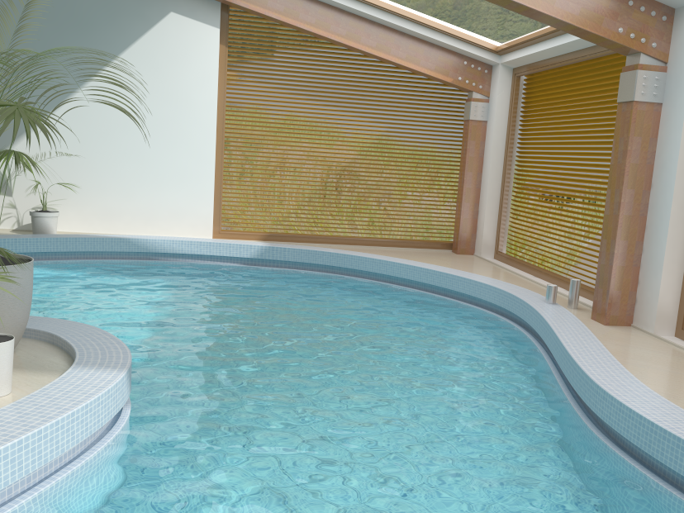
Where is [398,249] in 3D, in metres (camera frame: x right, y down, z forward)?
(0.95, -0.11, 12.22)

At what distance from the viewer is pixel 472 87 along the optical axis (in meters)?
11.8

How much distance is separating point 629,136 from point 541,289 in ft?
8.85

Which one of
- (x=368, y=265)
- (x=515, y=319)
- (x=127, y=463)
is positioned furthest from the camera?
(x=368, y=265)

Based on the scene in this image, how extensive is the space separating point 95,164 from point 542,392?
8.19 m

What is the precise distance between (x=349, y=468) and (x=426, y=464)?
474 millimetres

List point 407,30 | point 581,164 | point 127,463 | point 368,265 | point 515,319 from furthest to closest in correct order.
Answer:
point 407,30, point 368,265, point 581,164, point 515,319, point 127,463

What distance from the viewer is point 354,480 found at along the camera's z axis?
13.1 ft

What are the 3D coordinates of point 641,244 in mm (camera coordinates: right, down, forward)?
(2958, -114, 7184)

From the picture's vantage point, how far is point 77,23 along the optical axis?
36.4 ft

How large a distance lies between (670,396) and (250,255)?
7109 millimetres

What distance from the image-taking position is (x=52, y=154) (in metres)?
11.3

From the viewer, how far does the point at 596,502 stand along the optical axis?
390 centimetres

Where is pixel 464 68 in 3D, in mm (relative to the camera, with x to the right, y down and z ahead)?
(1950, -2975, 11698)

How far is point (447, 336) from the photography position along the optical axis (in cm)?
746

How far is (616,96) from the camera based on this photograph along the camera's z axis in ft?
28.9

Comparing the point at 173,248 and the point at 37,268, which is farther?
the point at 173,248

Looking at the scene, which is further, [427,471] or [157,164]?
[157,164]

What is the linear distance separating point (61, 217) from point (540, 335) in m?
7.76

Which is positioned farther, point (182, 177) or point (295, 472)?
point (182, 177)

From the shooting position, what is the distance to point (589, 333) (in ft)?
21.3

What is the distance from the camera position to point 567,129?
10137 millimetres

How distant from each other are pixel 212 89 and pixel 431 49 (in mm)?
3478
